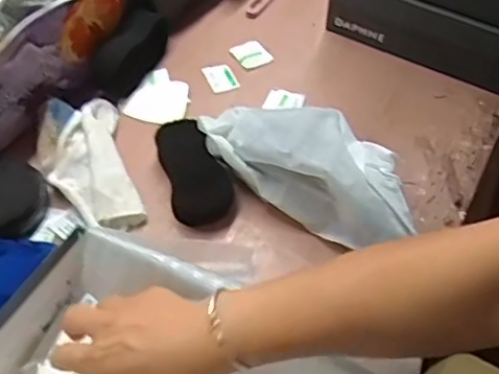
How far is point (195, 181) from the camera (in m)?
0.654
